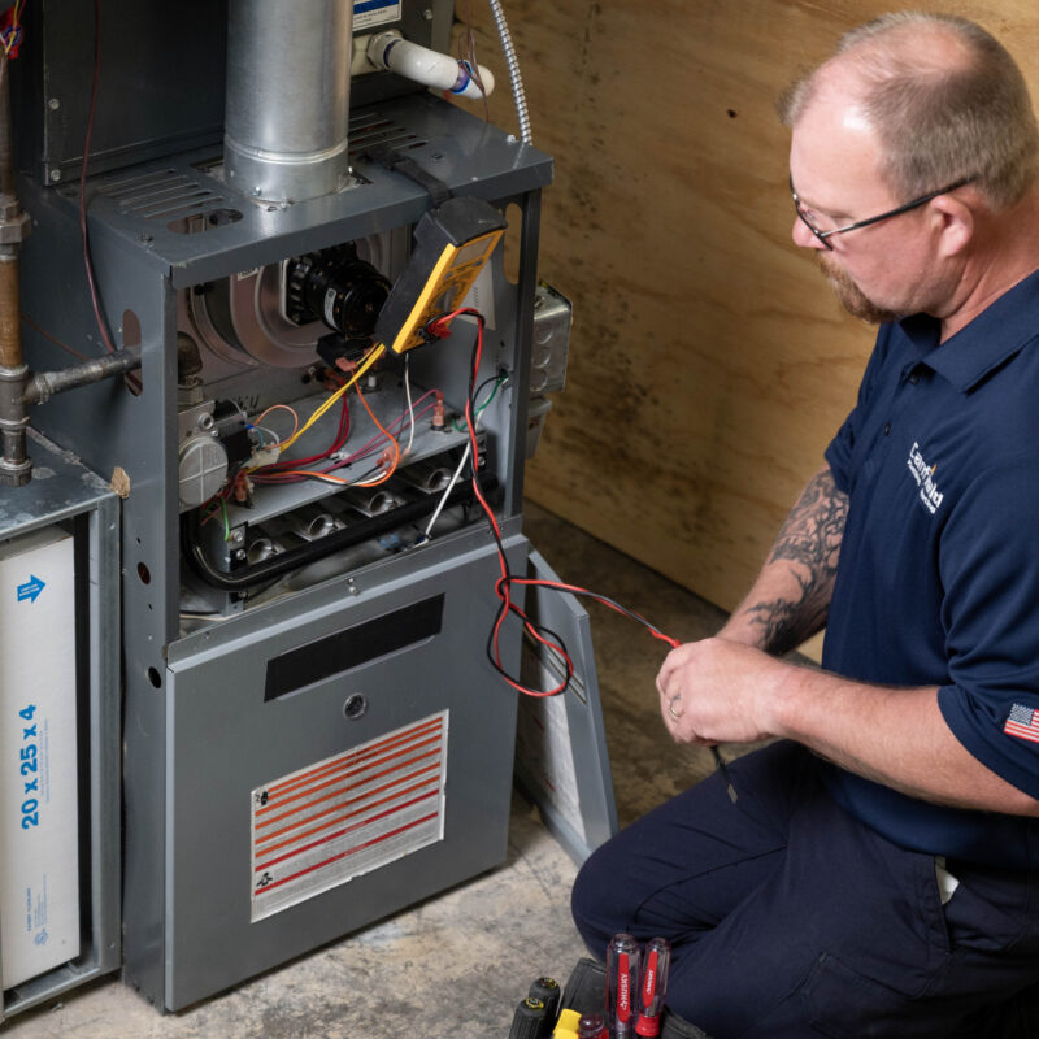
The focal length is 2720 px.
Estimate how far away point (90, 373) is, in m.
2.651
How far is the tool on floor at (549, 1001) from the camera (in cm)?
259.9
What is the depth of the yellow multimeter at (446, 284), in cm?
271.4
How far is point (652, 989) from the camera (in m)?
2.581
